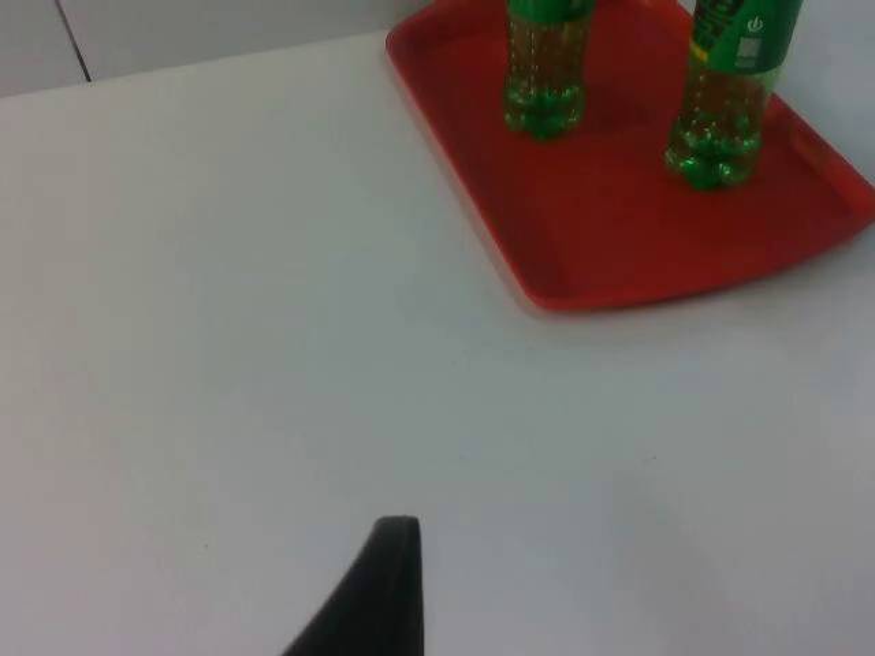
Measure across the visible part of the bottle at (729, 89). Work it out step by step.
Real size: about 5.3 cm
Edges: (686, 78), (768, 99)
Size in the image = sqrt((768 - 686)^2 + (99 - 78)^2) = 85 px
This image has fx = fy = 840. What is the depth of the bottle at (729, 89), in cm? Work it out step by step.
Distance = focal length * real size / size in the image = 840 * 5.3 / 85 = 52.4 cm
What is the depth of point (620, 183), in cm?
59.4
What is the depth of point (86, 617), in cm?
40.3
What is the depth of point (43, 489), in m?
0.448
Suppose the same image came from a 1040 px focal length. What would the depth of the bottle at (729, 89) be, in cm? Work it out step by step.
Distance = focal length * real size / size in the image = 1040 * 5.3 / 85 = 64.8 cm
